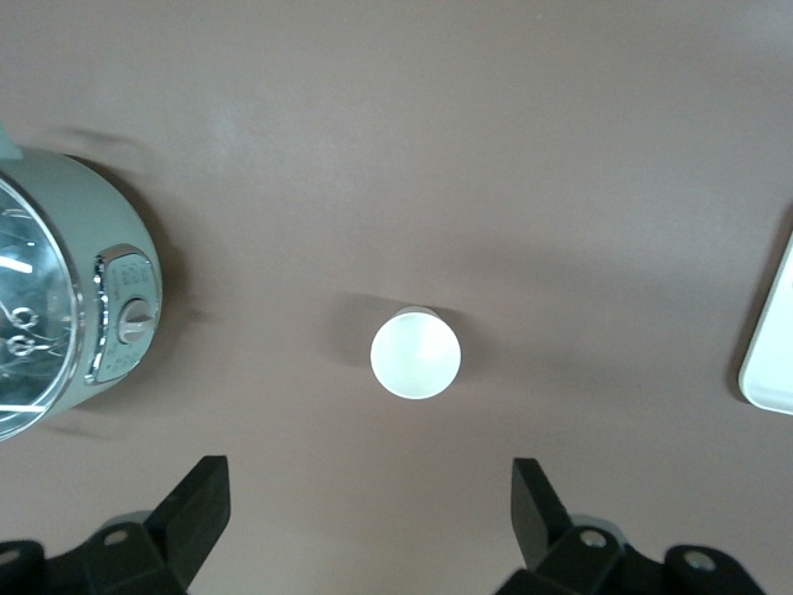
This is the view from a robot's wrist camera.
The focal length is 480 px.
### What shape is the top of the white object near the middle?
Round

### Would the cup at pixel x=415, y=353 go between two walls 5 centimeters apart?
no

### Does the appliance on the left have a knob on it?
Yes, it does.

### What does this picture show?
A robot gripper's black fingers reach over a plain greyish surface holding a pale green appliance with a dial, a round white object and part of a white item at the right edge.

